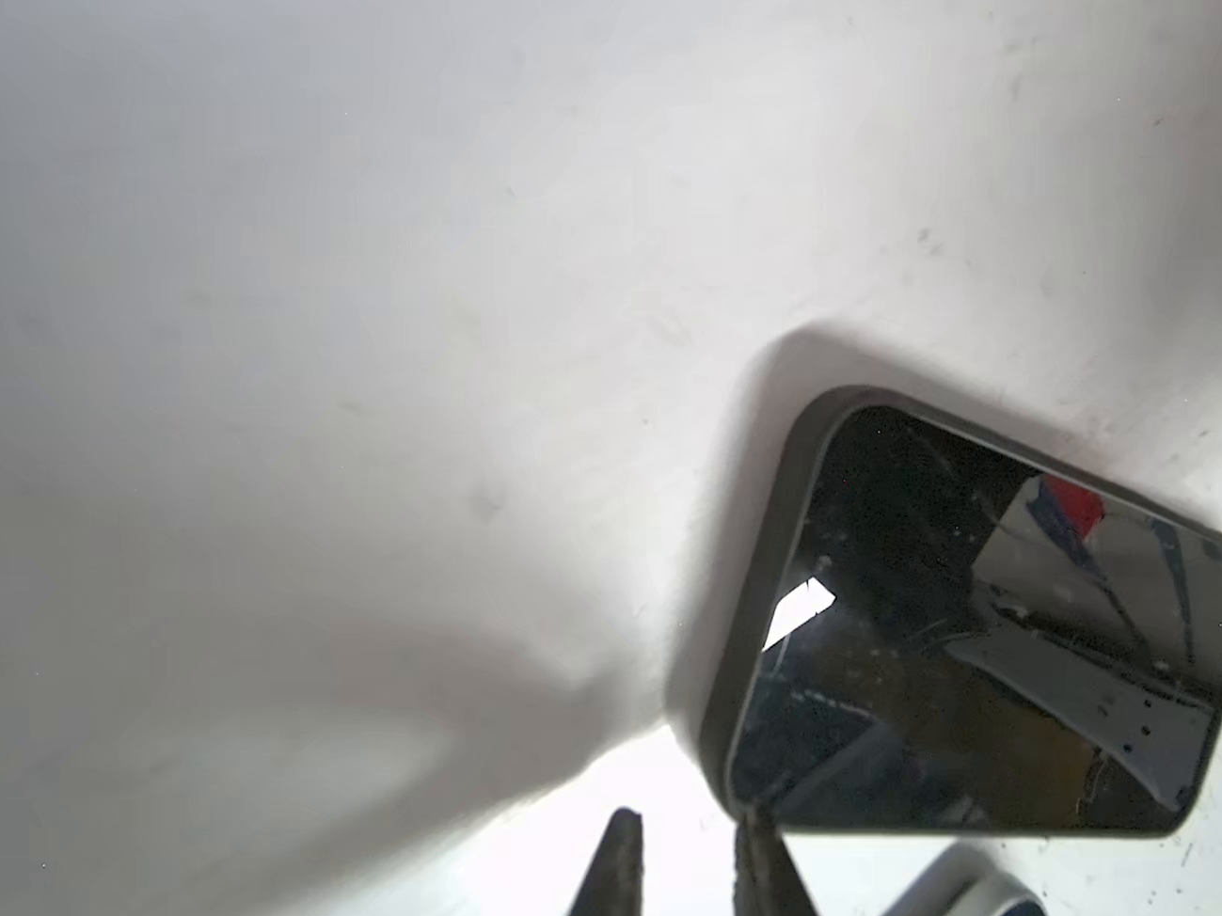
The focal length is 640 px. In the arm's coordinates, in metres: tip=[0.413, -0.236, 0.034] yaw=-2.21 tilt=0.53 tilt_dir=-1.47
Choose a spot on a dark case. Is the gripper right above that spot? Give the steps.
Dark case: pixel (751, 589)
Spot straight below the gripper: (641, 777)
Error right in the image ≈ 0.018 m
Error up in the image ≈ 0.031 m
Image right, in the arm's axes = (cos(yaw), sin(yaw)) = (cos(-2.21), sin(-2.21)) = (-0.597, -0.803)
Image up, in the arm's axes = (-sin(yaw), cos(yaw)) = (0.803, -0.597)
Move = error right × image right + error up × image up = 0.018 × (-0.597, -0.803) + 0.031 × (0.803, -0.597) = (0.014, -0.033) m
Goal = tip + move = (0.413, -0.236) + (0.014, -0.033) = (0.427, -0.269) m
Length of the move = √(0.014² + (-0.033)²) = 0.036 m
Lined up (within 0.02 m)? 0.036 ≥ 0.02, so no
